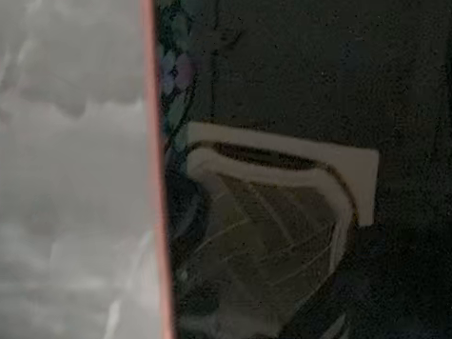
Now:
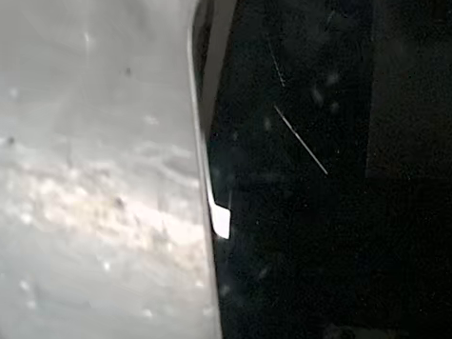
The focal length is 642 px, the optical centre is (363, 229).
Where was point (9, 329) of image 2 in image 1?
out of view
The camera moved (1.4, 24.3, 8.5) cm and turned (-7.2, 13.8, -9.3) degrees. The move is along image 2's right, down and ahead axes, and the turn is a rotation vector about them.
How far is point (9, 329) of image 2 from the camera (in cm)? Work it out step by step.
Match in image 1: out of view, so can't triangulate
Estimated depth ≈ 12.3 cm
